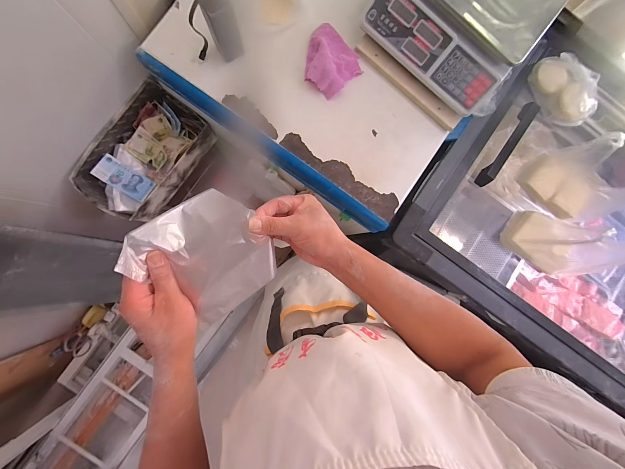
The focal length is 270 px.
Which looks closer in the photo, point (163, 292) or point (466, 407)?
point (466, 407)

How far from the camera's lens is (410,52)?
0.595m

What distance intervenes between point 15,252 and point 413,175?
975 mm

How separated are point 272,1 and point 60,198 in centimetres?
75.9

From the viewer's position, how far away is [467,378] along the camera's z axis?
343 millimetres

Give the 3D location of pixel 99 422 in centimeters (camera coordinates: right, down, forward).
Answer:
(-86.0, 76.1, 108.8)

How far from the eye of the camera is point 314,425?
20.2 centimetres

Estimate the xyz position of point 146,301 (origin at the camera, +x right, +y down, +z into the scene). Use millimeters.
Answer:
(-194, 78, 314)

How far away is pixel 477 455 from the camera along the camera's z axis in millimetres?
186

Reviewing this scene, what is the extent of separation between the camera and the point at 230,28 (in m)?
0.521

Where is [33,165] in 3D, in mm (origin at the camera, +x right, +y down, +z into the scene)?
(-690, -171, 666)

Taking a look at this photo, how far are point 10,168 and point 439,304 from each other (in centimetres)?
95.4

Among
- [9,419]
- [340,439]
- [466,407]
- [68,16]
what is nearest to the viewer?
[340,439]

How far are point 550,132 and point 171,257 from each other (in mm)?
1187

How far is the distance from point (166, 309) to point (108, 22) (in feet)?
2.091

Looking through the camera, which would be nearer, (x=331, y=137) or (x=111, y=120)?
(x=331, y=137)

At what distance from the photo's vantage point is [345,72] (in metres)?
0.615

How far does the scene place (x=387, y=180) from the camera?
2.125 feet

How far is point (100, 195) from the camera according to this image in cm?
76.1

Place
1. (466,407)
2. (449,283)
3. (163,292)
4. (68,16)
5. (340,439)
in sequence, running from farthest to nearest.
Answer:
(449,283)
(68,16)
(163,292)
(466,407)
(340,439)

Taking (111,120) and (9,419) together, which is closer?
(111,120)

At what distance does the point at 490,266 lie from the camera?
3.633ft

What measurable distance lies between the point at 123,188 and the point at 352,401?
83.6 cm
